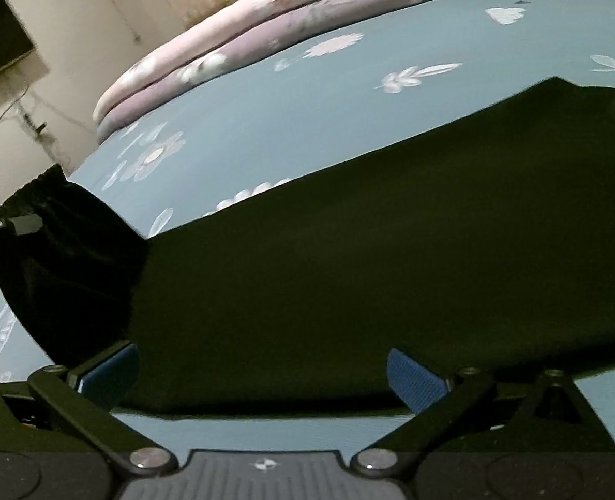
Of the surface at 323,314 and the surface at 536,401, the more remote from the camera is the surface at 323,314.
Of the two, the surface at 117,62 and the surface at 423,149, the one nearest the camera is the surface at 423,149.
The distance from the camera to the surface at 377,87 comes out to 501 mm.
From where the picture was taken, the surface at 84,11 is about 1919 mm away.
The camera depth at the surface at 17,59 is 1424 mm.
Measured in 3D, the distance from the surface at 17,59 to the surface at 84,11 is 784 mm.
